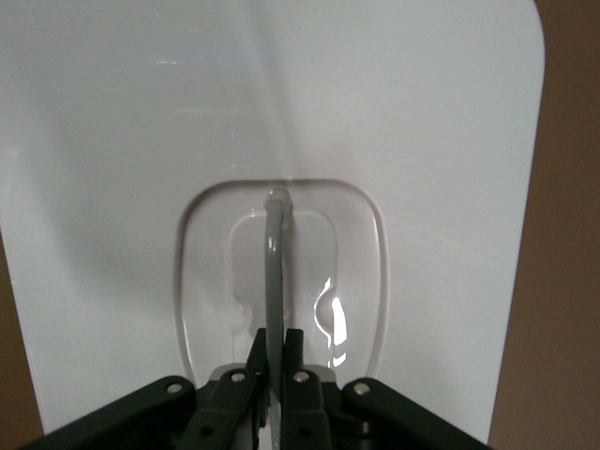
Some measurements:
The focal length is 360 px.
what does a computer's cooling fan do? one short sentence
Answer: it moves air through the computer to keep its parts from overheating.
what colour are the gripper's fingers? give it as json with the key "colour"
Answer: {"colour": "black"}
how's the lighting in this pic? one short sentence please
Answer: it's fairly dim, with a few bright reflections on the shiny surface.
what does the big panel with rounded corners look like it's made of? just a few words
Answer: smooth, shiny plastic
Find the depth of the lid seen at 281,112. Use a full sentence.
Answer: The estimated depth of the lid seen at 281,112 from the camera is 0.181 meters.
